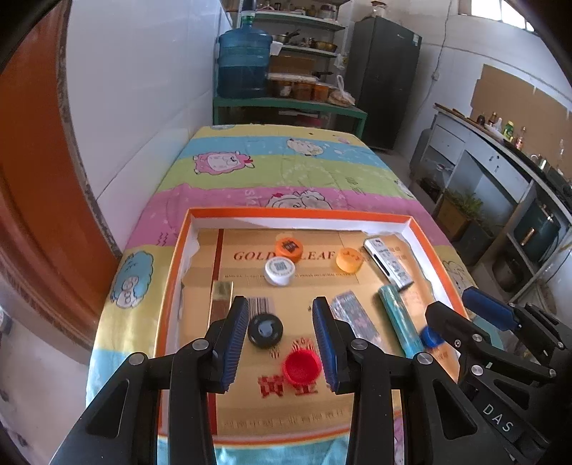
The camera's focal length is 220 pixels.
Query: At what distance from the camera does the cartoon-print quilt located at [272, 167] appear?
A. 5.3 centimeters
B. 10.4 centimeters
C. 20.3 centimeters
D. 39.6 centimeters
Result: D. 39.6 centimeters
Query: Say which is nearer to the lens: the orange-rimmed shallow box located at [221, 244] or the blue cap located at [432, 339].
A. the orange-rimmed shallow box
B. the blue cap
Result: B. the blue cap
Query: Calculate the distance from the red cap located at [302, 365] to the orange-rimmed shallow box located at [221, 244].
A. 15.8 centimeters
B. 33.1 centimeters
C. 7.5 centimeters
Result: A. 15.8 centimeters
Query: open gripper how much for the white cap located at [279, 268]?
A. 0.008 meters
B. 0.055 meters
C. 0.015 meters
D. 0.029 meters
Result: D. 0.029 meters
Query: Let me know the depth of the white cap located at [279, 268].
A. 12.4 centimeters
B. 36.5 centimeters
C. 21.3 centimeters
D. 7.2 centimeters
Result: C. 21.3 centimeters
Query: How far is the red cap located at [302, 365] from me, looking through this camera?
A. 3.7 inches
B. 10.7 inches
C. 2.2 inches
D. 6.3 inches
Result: D. 6.3 inches
